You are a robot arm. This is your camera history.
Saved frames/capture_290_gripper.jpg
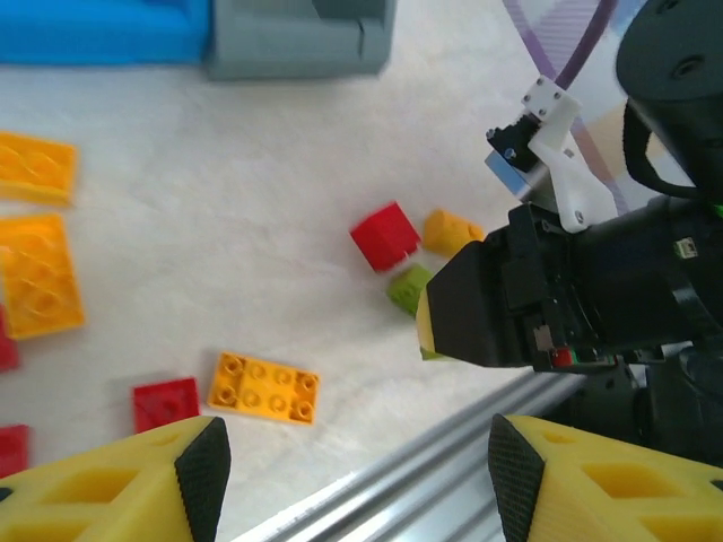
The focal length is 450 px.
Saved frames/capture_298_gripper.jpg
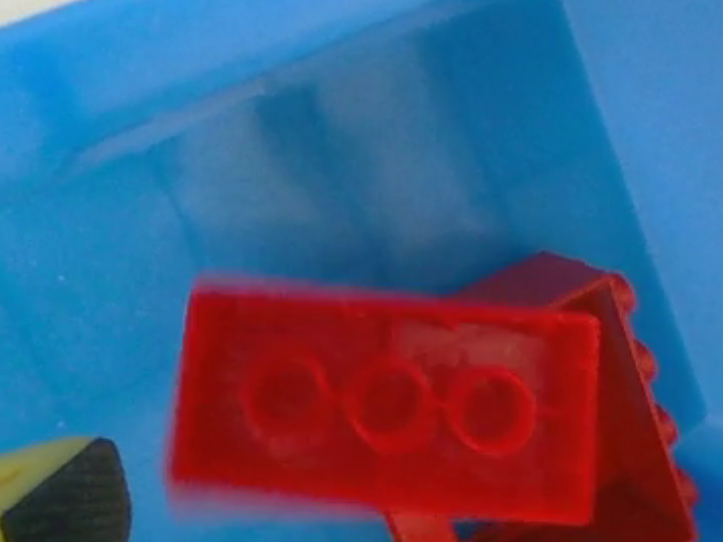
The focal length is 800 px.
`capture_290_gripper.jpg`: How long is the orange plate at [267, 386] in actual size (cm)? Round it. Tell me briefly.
The span of the orange plate at [267, 386] along its longest direction is 6cm.
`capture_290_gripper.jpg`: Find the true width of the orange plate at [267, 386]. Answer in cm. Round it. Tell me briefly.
Edge to edge, the orange plate at [267, 386] spans 3cm.
